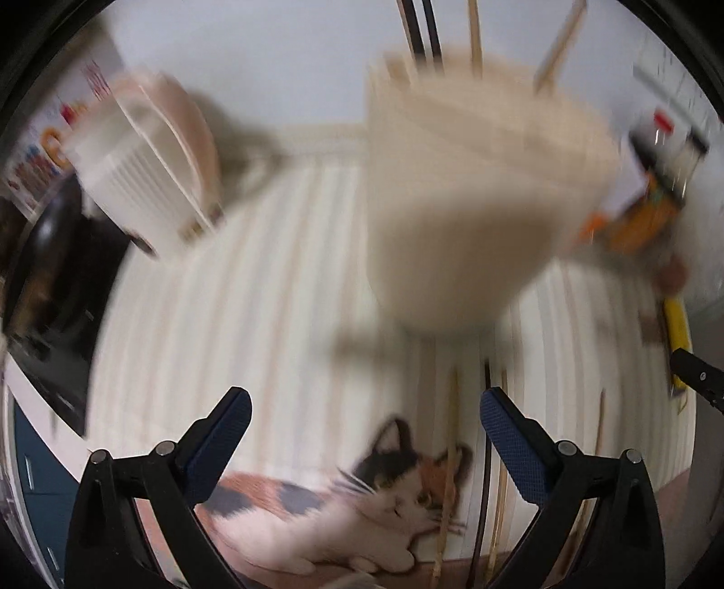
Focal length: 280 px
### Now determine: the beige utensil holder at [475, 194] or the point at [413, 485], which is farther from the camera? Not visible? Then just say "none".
the point at [413, 485]

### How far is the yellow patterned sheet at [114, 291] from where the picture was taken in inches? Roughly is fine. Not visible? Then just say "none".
none

